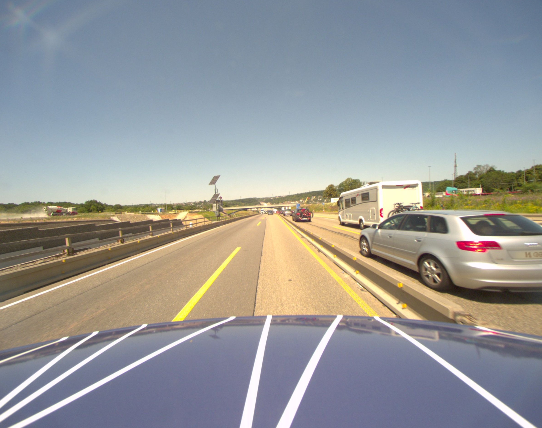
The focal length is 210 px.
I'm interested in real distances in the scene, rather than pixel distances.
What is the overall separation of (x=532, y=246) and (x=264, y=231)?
1363 cm

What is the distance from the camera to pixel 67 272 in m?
5.38

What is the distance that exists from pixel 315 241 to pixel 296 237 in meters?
3.38

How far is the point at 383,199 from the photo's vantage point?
10.5 meters

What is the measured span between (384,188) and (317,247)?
5.24 metres

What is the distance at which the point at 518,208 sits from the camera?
59.8 ft

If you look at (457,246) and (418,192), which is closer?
(457,246)

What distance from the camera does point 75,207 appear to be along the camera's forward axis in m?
78.1

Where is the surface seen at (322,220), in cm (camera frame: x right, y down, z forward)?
(619, 78, 2515)

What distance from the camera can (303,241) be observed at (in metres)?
10.1

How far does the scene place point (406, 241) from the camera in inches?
172

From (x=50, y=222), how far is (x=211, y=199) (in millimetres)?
74592

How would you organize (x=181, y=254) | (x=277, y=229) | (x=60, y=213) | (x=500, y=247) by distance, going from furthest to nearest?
(x=60, y=213), (x=277, y=229), (x=181, y=254), (x=500, y=247)

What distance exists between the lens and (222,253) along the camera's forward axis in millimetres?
8076

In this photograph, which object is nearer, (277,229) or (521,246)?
(521,246)

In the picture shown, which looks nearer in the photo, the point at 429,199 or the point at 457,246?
the point at 457,246

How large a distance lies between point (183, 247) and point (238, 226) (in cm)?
1077

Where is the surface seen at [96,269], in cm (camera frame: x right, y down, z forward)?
(-521, 165, 621)

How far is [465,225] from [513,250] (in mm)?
789

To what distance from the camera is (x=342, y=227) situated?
649 inches

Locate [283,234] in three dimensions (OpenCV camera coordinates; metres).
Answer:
(0.76, 1.29, 13.09)

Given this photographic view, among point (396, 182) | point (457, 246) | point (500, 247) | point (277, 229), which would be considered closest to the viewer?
point (500, 247)

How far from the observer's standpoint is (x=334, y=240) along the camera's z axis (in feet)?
34.1
